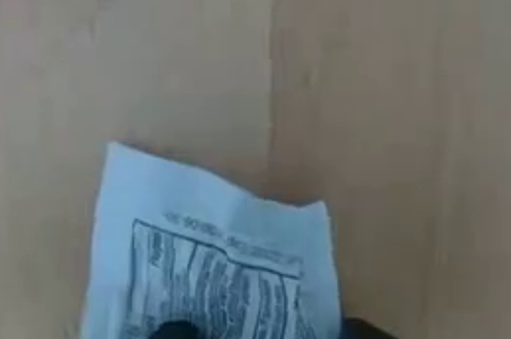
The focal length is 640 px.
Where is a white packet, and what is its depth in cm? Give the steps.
Location: (210, 255)
Opposite edges: (85, 304), (335, 338)
Span in the image = sqrt((335 - 85)^2 + (338 - 304)^2) = 252 px
Actual span: about 4.0 cm
Distance from the camera = focal length * actual span / span in the image = 640 * 4.0 / 252 = 10.2 cm
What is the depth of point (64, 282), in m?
0.10
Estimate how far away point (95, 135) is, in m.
0.10
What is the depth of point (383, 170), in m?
0.10
